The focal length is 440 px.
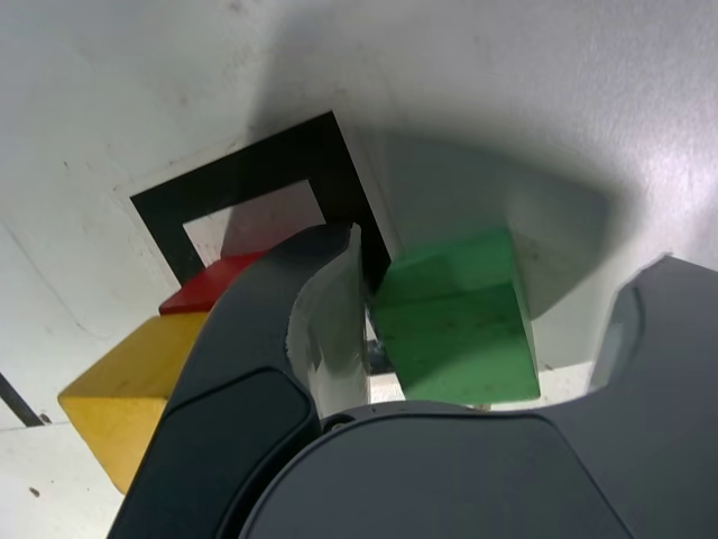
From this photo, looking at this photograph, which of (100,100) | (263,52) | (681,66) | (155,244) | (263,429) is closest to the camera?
(263,429)

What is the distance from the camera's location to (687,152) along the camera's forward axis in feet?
0.398

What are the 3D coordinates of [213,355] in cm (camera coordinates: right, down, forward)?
(-2.5, 1.5, 7.8)

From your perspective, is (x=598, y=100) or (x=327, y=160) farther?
(x=327, y=160)

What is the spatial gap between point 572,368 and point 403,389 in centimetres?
7.0

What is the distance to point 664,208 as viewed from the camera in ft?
0.424

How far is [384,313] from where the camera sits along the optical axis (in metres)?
0.126

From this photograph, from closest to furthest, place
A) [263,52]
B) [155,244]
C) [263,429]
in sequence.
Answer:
[263,429], [263,52], [155,244]

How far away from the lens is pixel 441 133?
13.7 centimetres

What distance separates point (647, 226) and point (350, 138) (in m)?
0.097

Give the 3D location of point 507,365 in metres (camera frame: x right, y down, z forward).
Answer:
(0.042, 0.027, 0.122)

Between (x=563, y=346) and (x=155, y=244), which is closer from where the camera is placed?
(x=563, y=346)

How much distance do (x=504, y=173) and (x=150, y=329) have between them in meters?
0.123

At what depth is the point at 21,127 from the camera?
0.591 feet

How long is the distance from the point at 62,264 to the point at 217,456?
0.196 meters

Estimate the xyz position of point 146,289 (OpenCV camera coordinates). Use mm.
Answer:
(-98, 9, 203)

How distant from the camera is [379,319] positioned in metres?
0.127

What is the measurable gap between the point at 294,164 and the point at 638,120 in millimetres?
107

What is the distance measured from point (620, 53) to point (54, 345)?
0.289 m

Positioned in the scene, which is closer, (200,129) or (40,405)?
(200,129)

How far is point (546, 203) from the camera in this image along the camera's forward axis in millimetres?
138

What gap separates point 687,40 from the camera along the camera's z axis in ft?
0.364

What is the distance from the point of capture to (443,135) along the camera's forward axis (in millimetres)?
137
